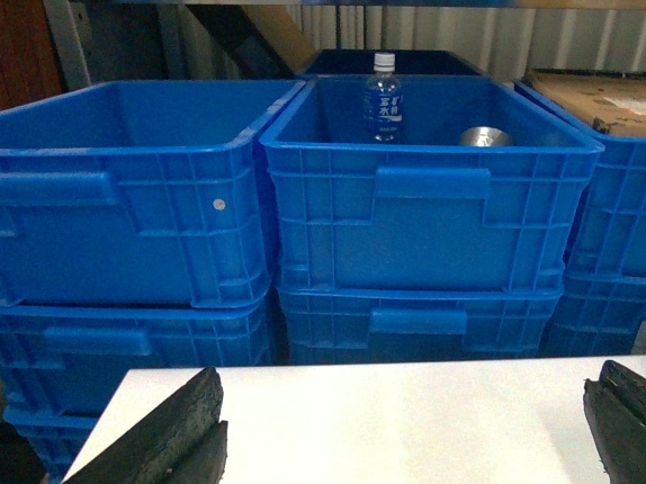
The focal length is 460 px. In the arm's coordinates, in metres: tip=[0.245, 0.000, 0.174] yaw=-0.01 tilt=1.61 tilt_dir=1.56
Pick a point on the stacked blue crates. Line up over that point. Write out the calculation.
Stacked blue crates: at (428, 204)
Going straight down, the gripper lands: below the image
Error right in the image: about 0.048 m
Error up in the image: about 0.330 m
Image right, in the arm's axes = (cos(yaw), sin(yaw)) = (cos(-0.01), sin(-0.01)) = (1.000, -0.010)
Image up, in the arm's axes = (-sin(yaw), cos(yaw)) = (0.010, 1.000)
Move = error right * image right + error up * image up = 0.048 * (1.000, -0.010) + 0.330 * (0.010, 1.000) = (0.051, 0.330) m
Goal = tip + move = (0.245, 0.000) + (0.051, 0.330) = (0.296, 0.330) m
Length of the move = sqrt(0.051^2 + 0.330^2) = 0.334 m
Already lined up (within 0.02 m)? 0.334 >= 0.02, so no
